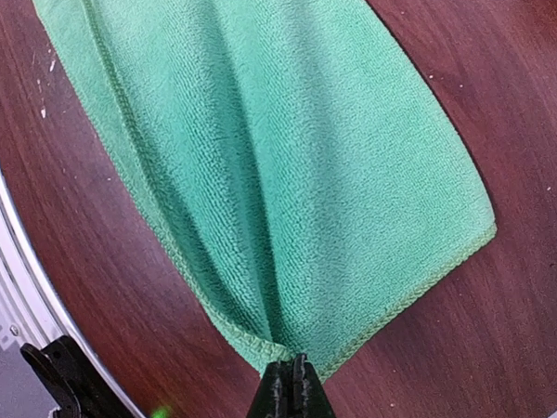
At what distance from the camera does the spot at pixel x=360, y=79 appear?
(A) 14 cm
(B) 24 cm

(A)

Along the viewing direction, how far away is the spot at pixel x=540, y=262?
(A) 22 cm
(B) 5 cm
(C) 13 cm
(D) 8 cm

(C)

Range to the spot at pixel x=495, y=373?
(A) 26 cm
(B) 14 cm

(B)

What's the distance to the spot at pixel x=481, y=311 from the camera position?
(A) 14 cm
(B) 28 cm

(A)

